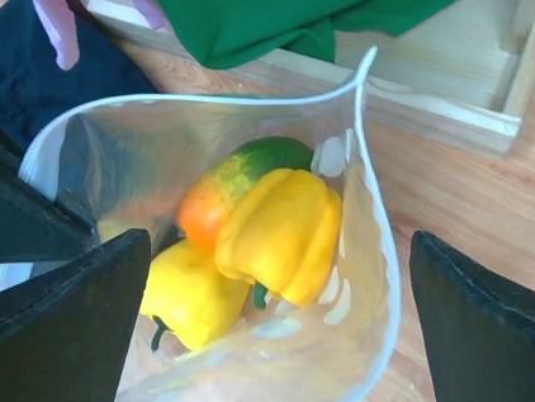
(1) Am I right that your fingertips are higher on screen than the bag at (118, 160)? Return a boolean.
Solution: False.
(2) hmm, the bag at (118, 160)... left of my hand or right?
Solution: Left.
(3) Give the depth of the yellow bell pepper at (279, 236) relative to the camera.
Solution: About 11.7 inches.
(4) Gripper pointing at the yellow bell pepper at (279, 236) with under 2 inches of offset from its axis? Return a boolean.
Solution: False
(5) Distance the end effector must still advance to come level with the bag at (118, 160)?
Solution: About 2.4 inches.
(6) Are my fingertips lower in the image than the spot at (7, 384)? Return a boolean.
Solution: False.
